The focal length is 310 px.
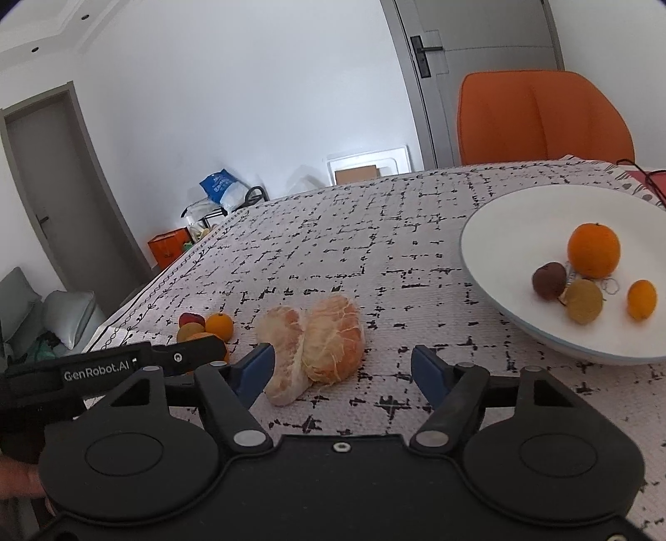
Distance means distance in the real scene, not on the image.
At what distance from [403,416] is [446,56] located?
64.62 inches

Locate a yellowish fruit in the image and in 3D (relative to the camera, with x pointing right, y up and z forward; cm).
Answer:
[585, 307], at (14.1, -1.9, 13.9)

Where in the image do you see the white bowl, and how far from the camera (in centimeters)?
[500,233], 21.7 centimeters

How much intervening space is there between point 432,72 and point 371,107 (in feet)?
1.255

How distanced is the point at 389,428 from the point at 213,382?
10.1 cm

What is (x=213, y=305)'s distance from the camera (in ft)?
0.955

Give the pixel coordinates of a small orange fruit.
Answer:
[642, 300]

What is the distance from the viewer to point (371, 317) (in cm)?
22.1

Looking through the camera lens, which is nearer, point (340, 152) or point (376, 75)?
point (376, 75)

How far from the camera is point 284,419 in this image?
16.5cm

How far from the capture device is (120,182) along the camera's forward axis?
7.042 ft

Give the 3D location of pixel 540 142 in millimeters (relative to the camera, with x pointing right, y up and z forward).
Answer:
(468, 312, 574)

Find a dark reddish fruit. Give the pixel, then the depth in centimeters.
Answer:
(550, 281), 16.4 centimeters

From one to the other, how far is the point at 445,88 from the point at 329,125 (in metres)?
0.672

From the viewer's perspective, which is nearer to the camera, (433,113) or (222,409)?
(222,409)

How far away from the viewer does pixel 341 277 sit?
27.0cm

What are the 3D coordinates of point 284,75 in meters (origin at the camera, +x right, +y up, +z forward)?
(-0.322, 1.123, 1.469)

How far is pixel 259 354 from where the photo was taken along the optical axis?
11.8cm

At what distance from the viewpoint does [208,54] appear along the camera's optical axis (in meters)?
1.446

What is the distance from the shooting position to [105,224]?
6.735ft

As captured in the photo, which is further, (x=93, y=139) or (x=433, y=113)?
(x=93, y=139)

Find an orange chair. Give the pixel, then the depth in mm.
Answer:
(545, 119), 554 mm
